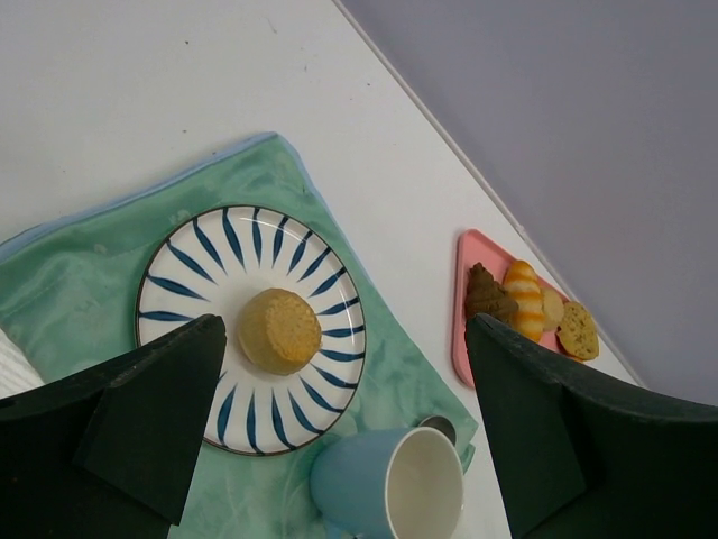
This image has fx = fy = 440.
Q1. A helper must lay a rope straight from the camera to one object. Which requires the longest rope, the bread at column 577, row 334 or the ridged yellow pastry at column 277, row 328?
1: the bread
2: the ridged yellow pastry
A1. 1

Q2. With only the camera's flash lighting them and equally reflective surfaces, which should I tell someone will look dimmer, the bread at column 577, row 334 or the ridged yellow pastry at column 277, row 328?
1: the ridged yellow pastry
2: the bread
A2. 2

Q3. To shrink the gap between the bread at column 577, row 334 and the ridged yellow pastry at column 277, row 328, which way in the picture should the bread at column 577, row 334 be slid, left or right?
1: left
2: right
A3. 1

Q4. To drag the ridged yellow pastry at column 277, row 328 away from the bread at column 577, row 334, should I pull it leftward in the picture?
1: no
2: yes
A4. 2

